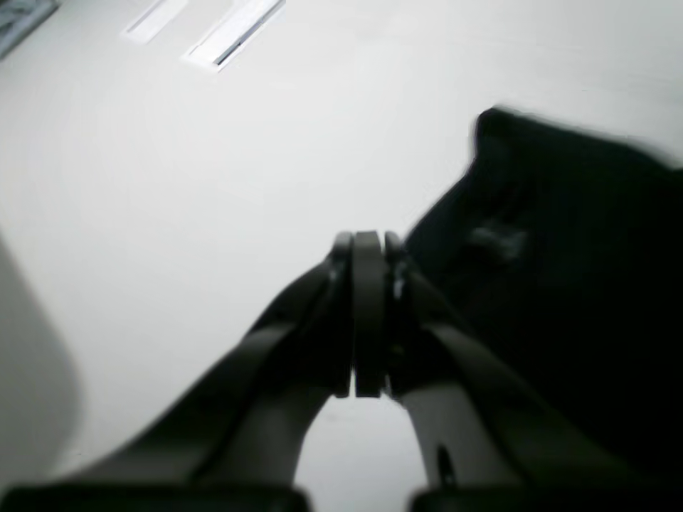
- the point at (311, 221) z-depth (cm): 30.2
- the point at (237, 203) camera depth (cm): 34.1
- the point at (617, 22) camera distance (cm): 27.7
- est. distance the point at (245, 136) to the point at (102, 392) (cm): 24.9
